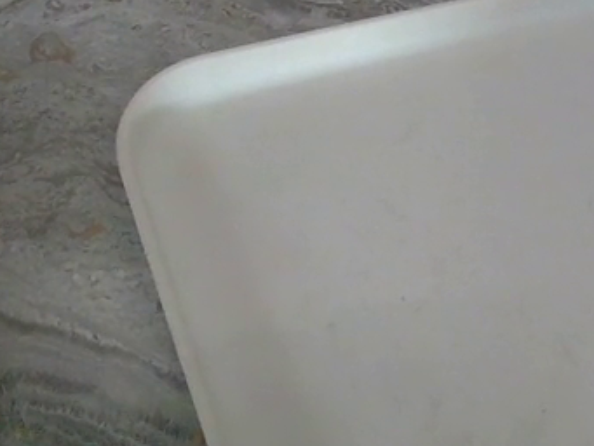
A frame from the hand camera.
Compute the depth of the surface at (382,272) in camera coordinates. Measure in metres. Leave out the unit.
0.185
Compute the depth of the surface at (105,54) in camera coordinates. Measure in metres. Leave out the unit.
0.229
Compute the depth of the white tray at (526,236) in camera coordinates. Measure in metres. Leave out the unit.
0.195
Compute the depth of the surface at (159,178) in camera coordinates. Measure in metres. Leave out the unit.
0.196
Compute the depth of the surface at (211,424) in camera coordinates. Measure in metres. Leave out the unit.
0.150
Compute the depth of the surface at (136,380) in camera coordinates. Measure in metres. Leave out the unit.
0.167
